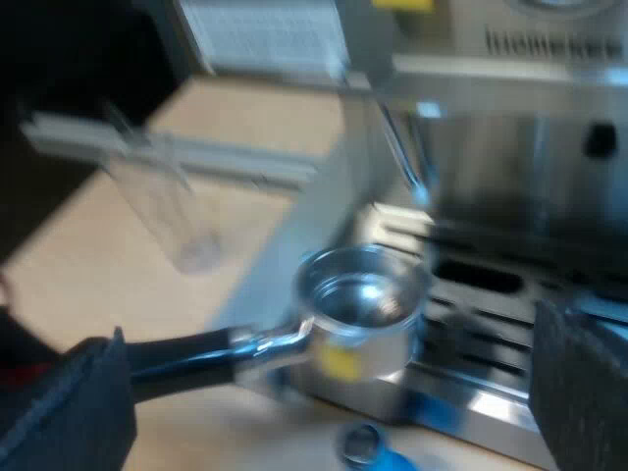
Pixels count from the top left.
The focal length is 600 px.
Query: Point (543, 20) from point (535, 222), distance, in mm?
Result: It's about 210 millimeters.
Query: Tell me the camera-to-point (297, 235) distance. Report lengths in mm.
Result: Point (297, 235) sits about 461 millimeters away.
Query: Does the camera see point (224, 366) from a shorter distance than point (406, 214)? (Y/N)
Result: Y
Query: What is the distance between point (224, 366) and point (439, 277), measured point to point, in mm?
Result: It's about 176 millimeters.
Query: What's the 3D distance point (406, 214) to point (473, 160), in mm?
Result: Best guess: 79 millimeters.
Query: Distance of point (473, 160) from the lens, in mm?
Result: The depth is 358 millimeters.
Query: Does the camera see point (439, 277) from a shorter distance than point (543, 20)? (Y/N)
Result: N
